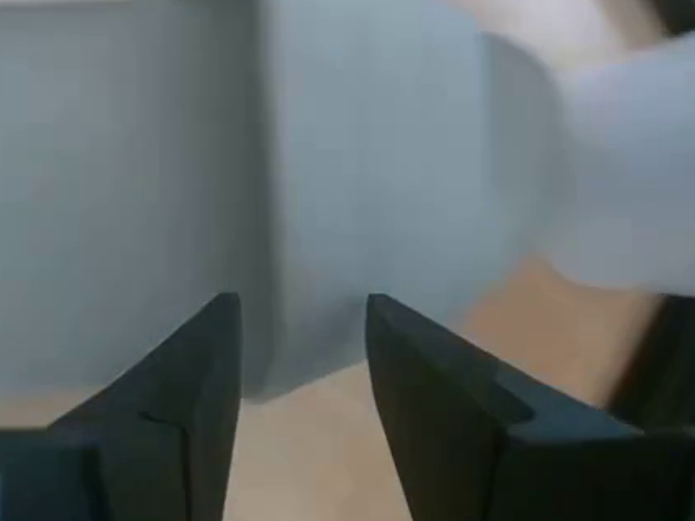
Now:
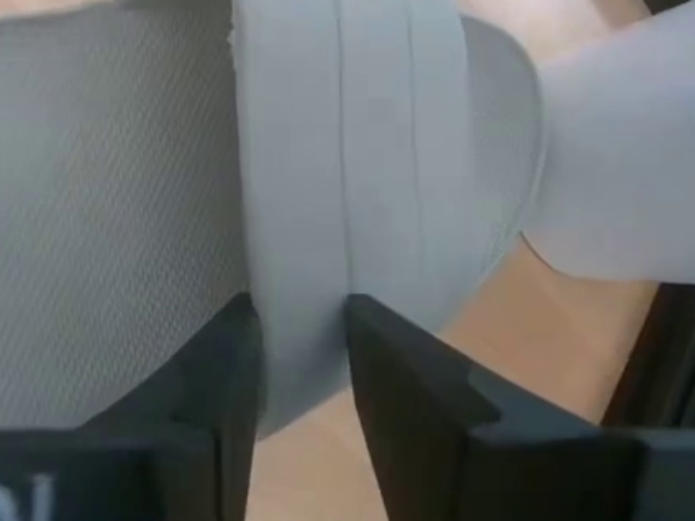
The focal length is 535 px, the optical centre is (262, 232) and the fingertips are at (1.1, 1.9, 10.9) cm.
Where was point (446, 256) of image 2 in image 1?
[461, 259]
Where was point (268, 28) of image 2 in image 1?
[299, 35]
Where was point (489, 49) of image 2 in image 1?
[510, 65]
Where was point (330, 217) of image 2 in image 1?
[352, 215]
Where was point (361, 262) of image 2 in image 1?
[378, 261]
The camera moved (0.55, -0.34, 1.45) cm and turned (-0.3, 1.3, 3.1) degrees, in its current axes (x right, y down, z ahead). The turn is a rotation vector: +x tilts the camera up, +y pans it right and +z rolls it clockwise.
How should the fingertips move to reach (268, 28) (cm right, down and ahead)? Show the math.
Match in image 1: (299, 35)
Lens distortion: small
With the camera's turn undone = (299, 35) rotated by (0.3, -1.3, -3.1) degrees = (276, 31)
Shift in x = 276 - 268 = 8 px, too small to triangulate
Depth by eye ≈ 10.4 cm
Right of the camera = (x - centre x) × depth / focal length = (268 - 262) × 10.4 / 535 = 0.1 cm
Down from the camera = (y - centre y) × depth / focal length = (28 - 232) × 10.4 / 535 = -4.0 cm
From the fingertips = (right, down, depth) - fingertips = (0.1, -4.0, 10.4) - (1.1, 1.9, 10.9) = (-1.0, -5.9, -0.5) cm
Between the fingers? no
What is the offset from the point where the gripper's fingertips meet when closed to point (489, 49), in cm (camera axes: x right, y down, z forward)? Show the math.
Match in image 1: (510, 65)
Lens distortion: small
With the camera's turn undone = (510, 65) rotated by (0.3, -1.3, -3.1) degrees = (486, 51)
Shift in x = 486 - 489 = -3 px, too small to triangulate
Depth by eye ≈ 18.2 cm
Right of the camera = (x - centre x) × depth / focal length = (489 - 262) × 18.2 / 535 = 7.7 cm
Down from the camera = (y - centre y) × depth / focal length = (49 - 232) × 18.2 / 535 = -6.2 cm
From the fingertips = (right, down, depth) - fingertips = (7.7, -6.2, 18.2) - (1.1, 1.9, 10.9) = (6.6, -8.1, 7.3) cm
Between the fingers? no
